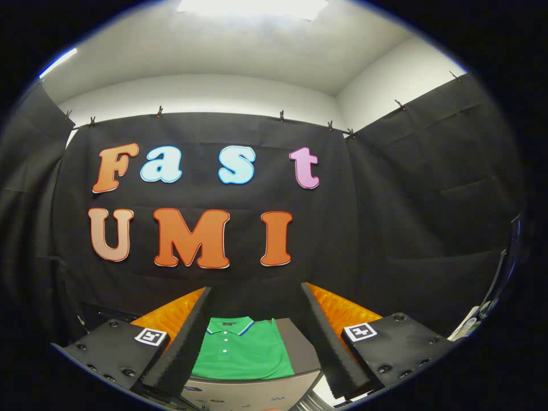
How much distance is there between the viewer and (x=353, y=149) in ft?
4.520

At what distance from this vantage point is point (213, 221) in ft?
3.135

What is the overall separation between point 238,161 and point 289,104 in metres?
1.485

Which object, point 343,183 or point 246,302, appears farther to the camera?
point 343,183

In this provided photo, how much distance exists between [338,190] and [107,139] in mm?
1818

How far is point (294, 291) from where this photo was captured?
974 mm

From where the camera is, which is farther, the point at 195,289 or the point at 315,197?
the point at 315,197

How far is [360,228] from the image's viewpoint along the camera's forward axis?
1.181 meters

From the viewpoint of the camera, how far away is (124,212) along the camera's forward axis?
0.834 metres

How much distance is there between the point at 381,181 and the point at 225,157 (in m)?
1.034

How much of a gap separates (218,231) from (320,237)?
599 mm

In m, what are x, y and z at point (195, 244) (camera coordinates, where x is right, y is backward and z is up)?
(-0.408, -0.898, -0.230)

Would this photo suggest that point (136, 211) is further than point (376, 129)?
No

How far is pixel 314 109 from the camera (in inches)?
82.38

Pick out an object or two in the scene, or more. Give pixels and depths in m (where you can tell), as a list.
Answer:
- shirt [243,357]
- black cloth wall [398,229]: 0.936 m

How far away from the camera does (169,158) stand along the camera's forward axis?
1.016 metres

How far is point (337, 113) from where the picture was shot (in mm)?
2205

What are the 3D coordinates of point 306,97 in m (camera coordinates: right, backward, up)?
(0.490, -2.138, 1.696)
